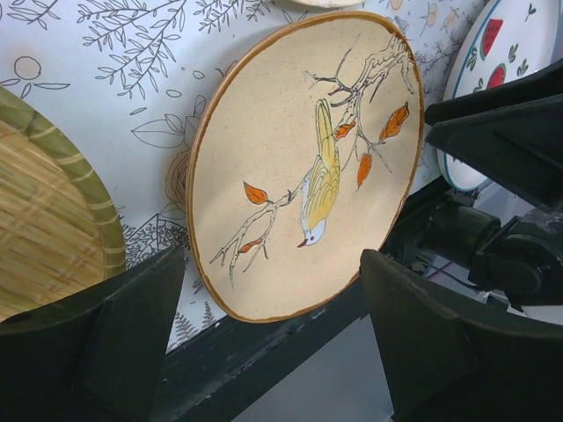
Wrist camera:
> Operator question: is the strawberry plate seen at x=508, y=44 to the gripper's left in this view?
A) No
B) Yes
A)
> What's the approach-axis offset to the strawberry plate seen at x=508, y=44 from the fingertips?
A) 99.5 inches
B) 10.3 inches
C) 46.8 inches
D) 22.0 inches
B)
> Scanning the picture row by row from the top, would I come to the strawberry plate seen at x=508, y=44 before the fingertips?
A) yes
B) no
A)
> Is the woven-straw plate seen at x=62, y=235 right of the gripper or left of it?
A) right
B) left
B)
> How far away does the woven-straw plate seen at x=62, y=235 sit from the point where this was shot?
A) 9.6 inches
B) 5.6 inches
B)
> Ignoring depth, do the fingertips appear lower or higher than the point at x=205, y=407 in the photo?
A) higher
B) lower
A)
